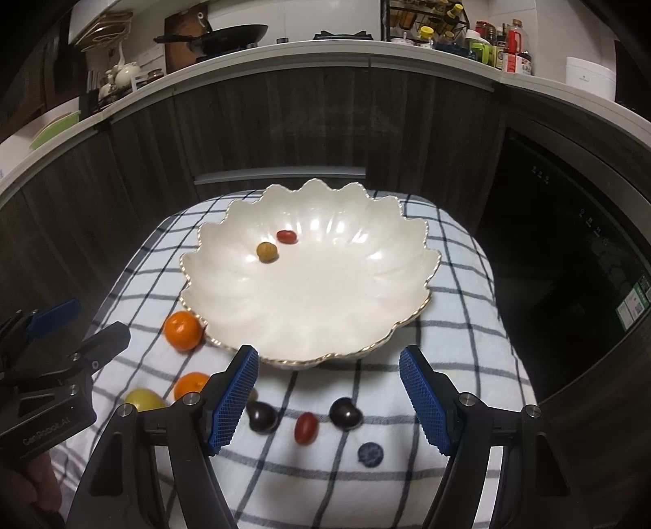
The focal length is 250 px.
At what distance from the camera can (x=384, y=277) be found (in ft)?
0.97

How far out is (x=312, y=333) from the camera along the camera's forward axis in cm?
25.2

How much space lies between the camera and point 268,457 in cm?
16.8

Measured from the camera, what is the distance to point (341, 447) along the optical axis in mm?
175

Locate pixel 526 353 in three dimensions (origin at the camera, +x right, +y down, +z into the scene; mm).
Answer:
(484, 179, 456)

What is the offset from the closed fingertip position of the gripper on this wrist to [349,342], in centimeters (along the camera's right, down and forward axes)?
(1.8, 2.2, 10.2)

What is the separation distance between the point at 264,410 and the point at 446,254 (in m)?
0.31

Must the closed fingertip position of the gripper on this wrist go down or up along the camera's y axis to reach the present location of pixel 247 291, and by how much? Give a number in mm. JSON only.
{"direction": "up", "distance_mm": 23}

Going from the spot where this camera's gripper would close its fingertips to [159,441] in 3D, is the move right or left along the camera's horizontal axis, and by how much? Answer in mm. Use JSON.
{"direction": "left", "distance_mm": 59}

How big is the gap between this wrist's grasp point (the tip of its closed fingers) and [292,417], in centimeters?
11.3

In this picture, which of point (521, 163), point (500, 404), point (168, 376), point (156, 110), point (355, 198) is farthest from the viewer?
point (156, 110)

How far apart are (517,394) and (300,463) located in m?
0.22

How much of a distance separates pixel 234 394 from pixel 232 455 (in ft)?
0.47

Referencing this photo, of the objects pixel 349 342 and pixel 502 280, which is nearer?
pixel 349 342

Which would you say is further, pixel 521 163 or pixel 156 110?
pixel 156 110

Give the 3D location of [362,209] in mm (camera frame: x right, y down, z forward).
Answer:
(48, -100, 344)

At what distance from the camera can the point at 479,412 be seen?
6.4 cm

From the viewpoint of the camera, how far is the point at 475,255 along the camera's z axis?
1.104ft

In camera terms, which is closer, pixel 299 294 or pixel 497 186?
pixel 299 294

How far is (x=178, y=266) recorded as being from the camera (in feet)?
1.10

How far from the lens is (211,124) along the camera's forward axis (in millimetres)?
593

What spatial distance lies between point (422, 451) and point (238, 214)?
35.6cm

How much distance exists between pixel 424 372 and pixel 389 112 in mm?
682

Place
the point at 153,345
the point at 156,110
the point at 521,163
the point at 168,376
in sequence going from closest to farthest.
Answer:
the point at 168,376, the point at 153,345, the point at 521,163, the point at 156,110

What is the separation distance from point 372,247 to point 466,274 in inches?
5.43

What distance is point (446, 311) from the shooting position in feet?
0.87

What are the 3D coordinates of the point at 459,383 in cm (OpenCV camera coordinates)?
(12.5, 10.0, 20.3)
